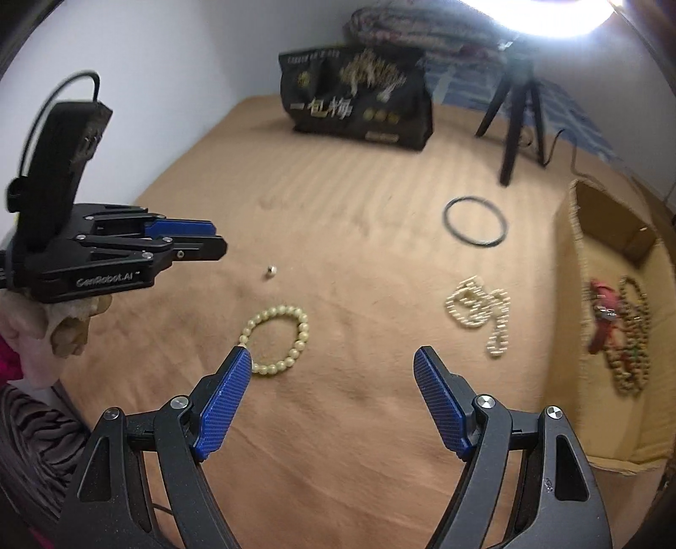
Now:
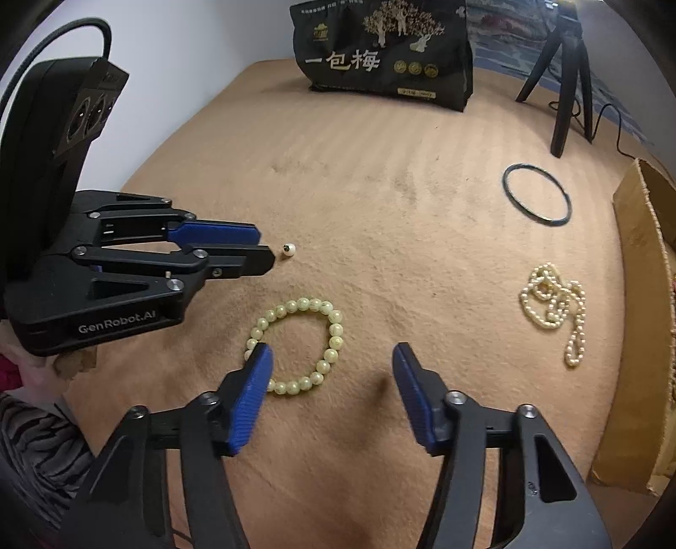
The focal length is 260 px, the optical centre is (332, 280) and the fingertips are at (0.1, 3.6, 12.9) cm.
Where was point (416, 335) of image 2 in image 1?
[360, 331]
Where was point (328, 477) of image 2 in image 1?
[297, 437]
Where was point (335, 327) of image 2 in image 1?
[302, 325]
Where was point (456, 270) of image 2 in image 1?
[395, 284]
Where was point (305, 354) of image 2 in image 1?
[281, 345]
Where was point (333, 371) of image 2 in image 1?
[301, 357]
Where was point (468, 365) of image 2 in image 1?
[400, 353]
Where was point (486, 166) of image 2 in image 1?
[431, 201]
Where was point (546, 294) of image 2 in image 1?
[471, 301]
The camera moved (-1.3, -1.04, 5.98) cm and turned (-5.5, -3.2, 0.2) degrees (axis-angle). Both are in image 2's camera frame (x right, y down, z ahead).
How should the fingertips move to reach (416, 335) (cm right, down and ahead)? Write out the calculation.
Match in image 1: (360, 331)
Lens distortion: small
Without the rotation = (360, 331) rotated by (5.5, 3.2, -0.2) degrees = (374, 306)
Parallax in x = 374 - 416 = -42 px
Pixels from centre = 374 - 332 = 42 px
Depth = (focal length * move right - pixels from centre * move ahead) / parallax = (260 * (-1.3) - 42 * 5.98) / (-42) = (-338 - 251.16) / (-42) = -589.16 / (-42) = 14.0 cm
Right of the camera ~ 4.8 cm
Down from the camera ~ 3.1 cm
From the fingertips = (right, down, depth) - fingertips = (4.8, 3.1, 14.0) - (0.1, 3.6, 12.9) = (4.7, -0.5, 1.1) cm
Between the fingers? maybe
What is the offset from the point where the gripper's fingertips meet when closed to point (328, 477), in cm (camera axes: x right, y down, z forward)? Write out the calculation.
Match in image 1: (297, 437)
Lens distortion: too large to triangulate
Depth by eye ~ 11.1 cm
Right of the camera ~ -0.2 cm
Down from the camera ~ 10.7 cm
From the fingertips = (right, down, depth) - fingertips = (-0.2, 10.7, 11.1) - (0.1, 3.6, 12.9) = (-0.3, 7.1, -1.8) cm
Between the fingers? no
